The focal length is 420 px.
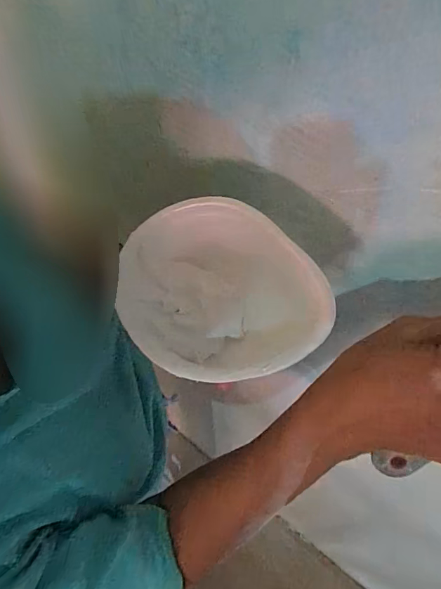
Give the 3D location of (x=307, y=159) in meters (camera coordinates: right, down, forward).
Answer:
(0.061, -0.093, 0.291)

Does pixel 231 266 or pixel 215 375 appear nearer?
pixel 215 375

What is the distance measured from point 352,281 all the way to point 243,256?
91 millimetres

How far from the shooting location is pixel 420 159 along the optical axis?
0.235 meters

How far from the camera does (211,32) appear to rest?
272 millimetres

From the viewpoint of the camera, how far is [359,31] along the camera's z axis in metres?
0.211

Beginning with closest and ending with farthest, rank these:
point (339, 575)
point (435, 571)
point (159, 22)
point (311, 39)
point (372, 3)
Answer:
point (372, 3) → point (311, 39) → point (159, 22) → point (435, 571) → point (339, 575)

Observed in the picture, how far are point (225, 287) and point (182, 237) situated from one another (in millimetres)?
52

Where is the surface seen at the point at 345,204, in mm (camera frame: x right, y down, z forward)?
(87, -62, 292)

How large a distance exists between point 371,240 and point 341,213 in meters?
0.028

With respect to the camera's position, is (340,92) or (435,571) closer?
(340,92)

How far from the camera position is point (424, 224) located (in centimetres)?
26.1

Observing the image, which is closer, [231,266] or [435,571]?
[231,266]

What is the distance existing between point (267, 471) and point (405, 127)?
21.9cm

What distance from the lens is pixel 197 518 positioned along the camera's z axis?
0.306 m

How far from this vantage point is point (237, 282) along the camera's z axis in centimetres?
33.2

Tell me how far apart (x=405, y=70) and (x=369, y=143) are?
0.046 metres

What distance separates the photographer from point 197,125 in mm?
339

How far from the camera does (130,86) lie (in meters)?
0.361

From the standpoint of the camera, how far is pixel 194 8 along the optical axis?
269 mm

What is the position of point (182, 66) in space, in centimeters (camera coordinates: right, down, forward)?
(-2.8, -16.7, 30.8)

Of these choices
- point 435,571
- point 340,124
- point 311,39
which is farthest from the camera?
point 435,571

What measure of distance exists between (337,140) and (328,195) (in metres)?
0.043
